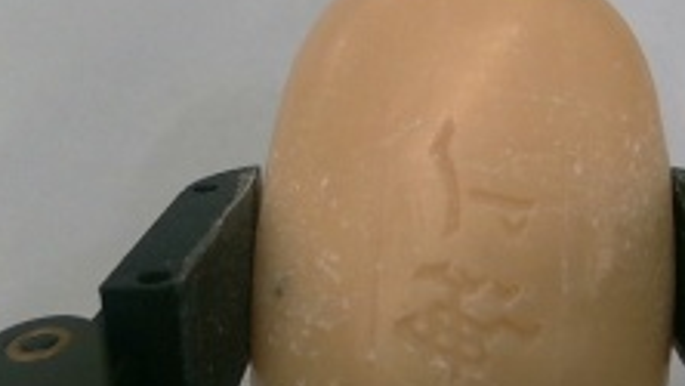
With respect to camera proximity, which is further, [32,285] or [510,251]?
[32,285]

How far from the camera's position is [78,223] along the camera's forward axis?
14.7cm

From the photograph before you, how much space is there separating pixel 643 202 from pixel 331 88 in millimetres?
45

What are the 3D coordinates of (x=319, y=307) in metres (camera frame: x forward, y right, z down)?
(0.084, -0.003, 0.014)

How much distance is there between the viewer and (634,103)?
91 millimetres

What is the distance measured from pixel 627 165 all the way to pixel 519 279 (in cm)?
2.3

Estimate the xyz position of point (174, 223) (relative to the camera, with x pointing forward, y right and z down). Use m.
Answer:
(0.087, -0.021, 0.004)

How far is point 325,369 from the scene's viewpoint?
82 mm

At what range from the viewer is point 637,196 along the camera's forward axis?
86mm

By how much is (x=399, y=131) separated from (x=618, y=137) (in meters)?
0.030

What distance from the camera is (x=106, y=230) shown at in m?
0.146

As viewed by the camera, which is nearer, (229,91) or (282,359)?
(282,359)

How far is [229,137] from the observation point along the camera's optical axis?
149mm

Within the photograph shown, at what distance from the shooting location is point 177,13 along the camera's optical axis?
0.516 feet

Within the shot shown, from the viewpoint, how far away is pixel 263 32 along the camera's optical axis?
15.5 cm

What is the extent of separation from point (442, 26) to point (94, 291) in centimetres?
9.3

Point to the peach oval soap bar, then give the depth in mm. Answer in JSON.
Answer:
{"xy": [467, 279], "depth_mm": 79}
